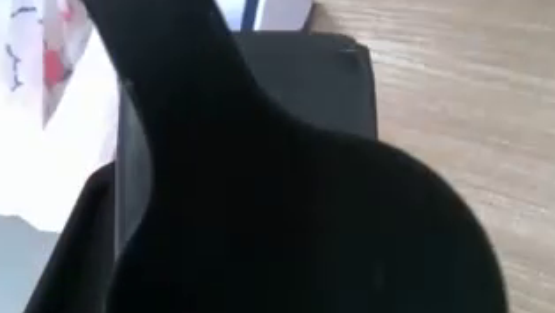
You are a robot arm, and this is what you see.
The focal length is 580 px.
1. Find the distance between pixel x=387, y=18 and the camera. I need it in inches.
Roughly 16.2 inches from the viewpoint.
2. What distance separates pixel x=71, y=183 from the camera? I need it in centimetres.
That's 46.2 centimetres.
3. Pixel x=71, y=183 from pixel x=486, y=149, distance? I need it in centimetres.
It comes to 30.6 centimetres.
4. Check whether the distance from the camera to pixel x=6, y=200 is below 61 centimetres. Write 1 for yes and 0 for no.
1
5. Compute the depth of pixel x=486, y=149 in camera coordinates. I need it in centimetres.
The camera is 36.5 centimetres from pixel x=486, y=149.
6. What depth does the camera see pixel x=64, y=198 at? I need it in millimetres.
466 millimetres or so.
